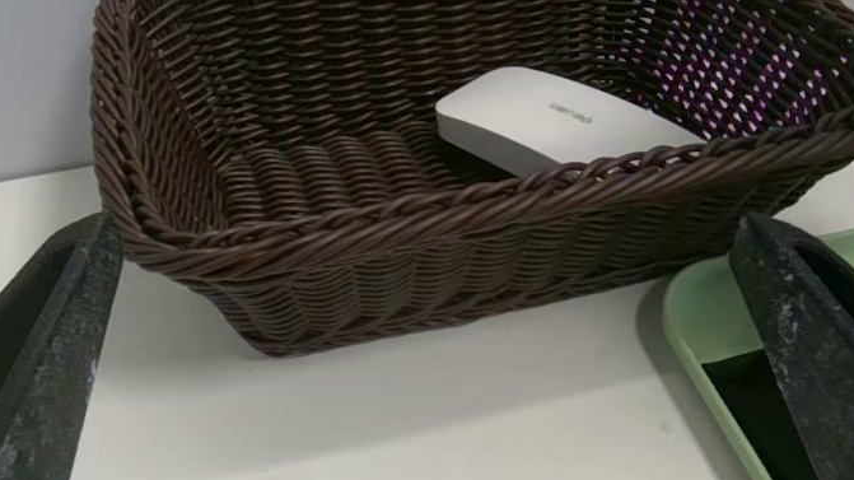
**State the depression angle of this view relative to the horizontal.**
44 deg

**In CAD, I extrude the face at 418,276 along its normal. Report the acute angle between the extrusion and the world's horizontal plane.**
18 deg

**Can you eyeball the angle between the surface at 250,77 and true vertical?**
10 deg

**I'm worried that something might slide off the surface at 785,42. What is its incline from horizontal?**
79 deg

